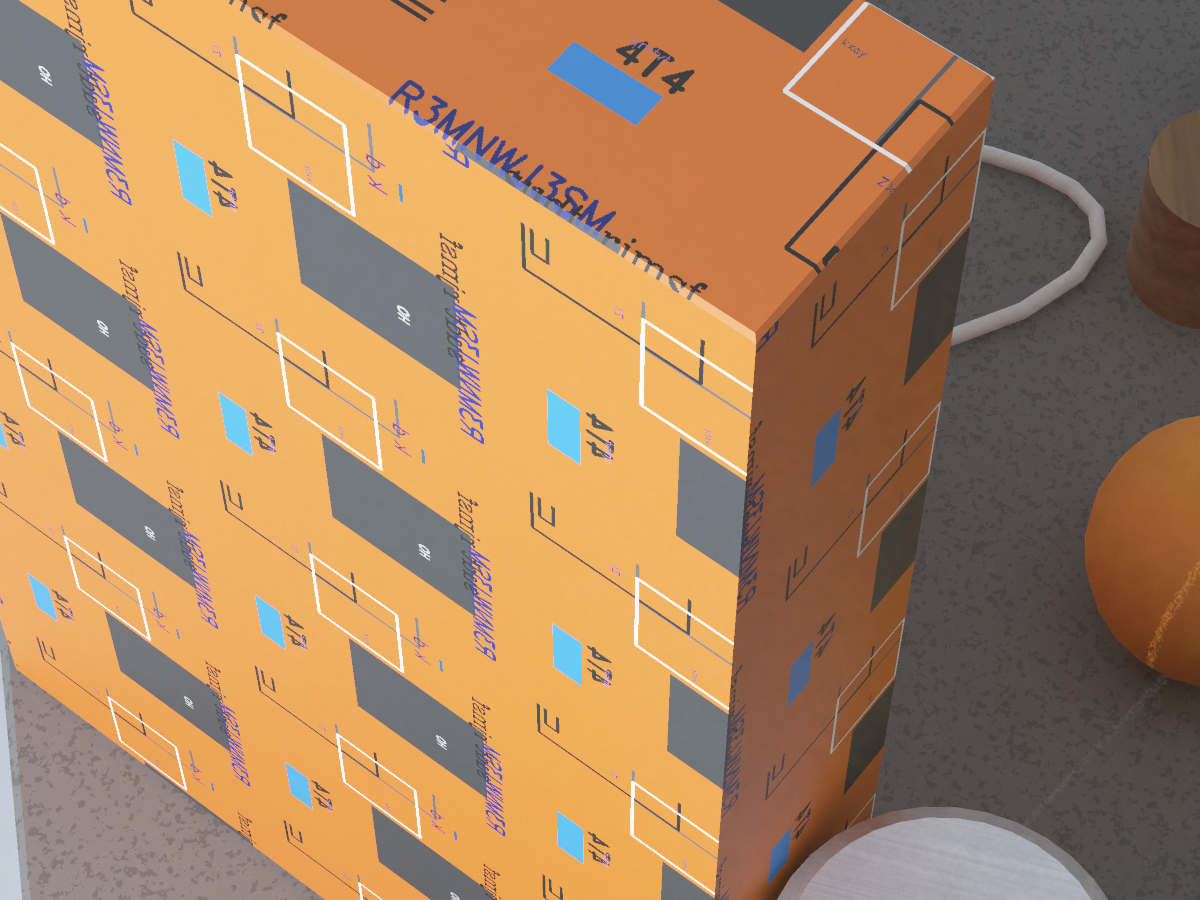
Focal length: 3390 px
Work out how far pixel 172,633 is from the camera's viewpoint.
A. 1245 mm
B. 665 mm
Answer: B.
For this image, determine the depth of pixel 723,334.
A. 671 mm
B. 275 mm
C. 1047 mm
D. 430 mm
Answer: D.
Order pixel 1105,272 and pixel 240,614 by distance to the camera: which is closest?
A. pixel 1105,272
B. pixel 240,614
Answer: B.
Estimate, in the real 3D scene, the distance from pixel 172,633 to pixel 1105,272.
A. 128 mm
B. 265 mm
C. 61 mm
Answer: B.
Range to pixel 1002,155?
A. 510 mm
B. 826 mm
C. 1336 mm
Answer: B.
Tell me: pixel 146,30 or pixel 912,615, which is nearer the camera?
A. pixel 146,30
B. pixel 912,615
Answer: A.
